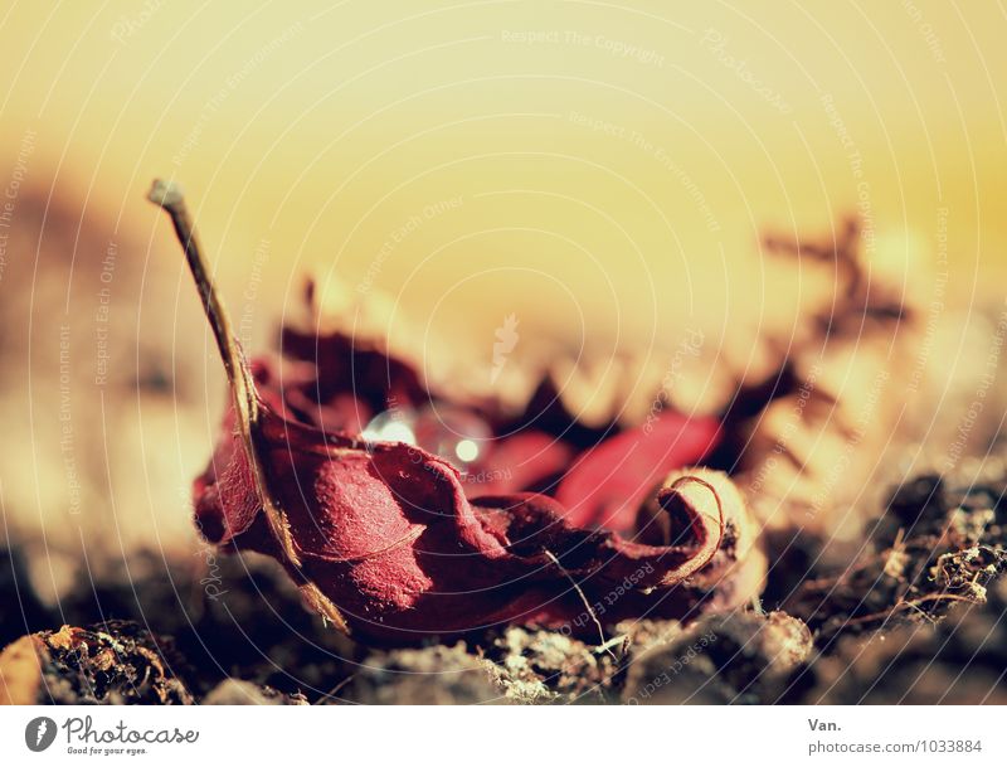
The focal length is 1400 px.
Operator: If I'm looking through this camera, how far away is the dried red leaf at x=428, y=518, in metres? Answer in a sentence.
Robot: The distance between the lens and the dried red leaf at x=428, y=518 is 0.128 metres.
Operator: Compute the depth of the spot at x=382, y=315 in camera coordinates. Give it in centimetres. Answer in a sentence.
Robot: Seen from the camera, the spot at x=382, y=315 lies at a depth of 13.0 centimetres.
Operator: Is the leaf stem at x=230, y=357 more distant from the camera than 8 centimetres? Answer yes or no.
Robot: yes
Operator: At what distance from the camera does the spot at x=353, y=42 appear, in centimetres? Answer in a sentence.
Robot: From the lens, the spot at x=353, y=42 is about 12.9 centimetres away.
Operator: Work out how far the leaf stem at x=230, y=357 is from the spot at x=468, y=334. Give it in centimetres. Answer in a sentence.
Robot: The spot at x=468, y=334 lies at a distance from the leaf stem at x=230, y=357 of about 2.2 centimetres.
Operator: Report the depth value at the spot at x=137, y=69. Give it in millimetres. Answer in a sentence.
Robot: Measured from the camera, the spot at x=137, y=69 is 128 millimetres away.
